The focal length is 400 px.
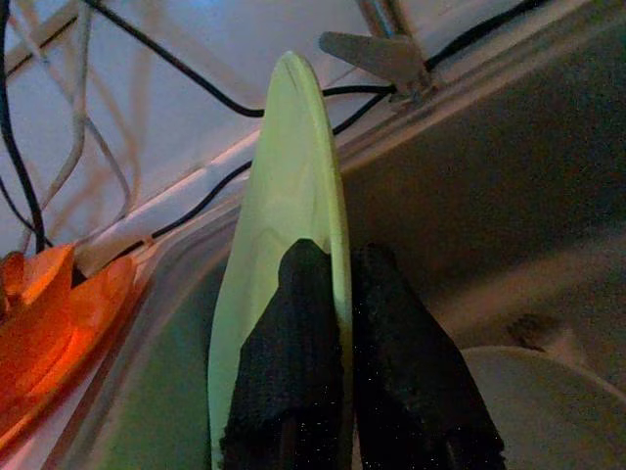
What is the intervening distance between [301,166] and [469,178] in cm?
19.8

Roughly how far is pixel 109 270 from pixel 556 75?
390 mm

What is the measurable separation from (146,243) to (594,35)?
1.345 feet

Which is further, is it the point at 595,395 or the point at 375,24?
the point at 375,24

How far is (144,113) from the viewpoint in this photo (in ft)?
1.159

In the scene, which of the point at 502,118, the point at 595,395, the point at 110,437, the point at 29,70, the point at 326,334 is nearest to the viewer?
the point at 326,334

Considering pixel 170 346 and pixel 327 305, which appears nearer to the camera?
pixel 327 305

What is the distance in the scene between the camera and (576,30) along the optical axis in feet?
0.848

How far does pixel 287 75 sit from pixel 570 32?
22.7cm

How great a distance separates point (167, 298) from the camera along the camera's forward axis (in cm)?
28.5

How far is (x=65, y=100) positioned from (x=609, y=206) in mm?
461

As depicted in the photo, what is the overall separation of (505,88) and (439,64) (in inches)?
3.41

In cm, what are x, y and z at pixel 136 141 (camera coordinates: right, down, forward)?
(-16.8, -8.1, 36.7)

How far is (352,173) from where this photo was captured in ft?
0.974

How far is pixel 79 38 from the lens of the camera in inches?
11.93

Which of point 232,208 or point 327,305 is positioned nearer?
point 327,305

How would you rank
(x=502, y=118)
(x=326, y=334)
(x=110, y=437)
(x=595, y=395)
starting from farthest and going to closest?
(x=502, y=118), (x=595, y=395), (x=110, y=437), (x=326, y=334)

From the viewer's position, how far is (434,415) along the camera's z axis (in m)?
0.055

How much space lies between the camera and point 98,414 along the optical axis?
0.213 metres

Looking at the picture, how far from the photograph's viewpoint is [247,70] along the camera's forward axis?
33.8 cm

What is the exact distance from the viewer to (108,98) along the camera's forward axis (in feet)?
1.118

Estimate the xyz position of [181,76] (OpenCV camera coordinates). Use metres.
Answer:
(-0.116, -0.131, 0.340)

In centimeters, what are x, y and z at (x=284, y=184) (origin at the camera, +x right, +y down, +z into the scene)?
(-1.3, -1.8, 16.5)
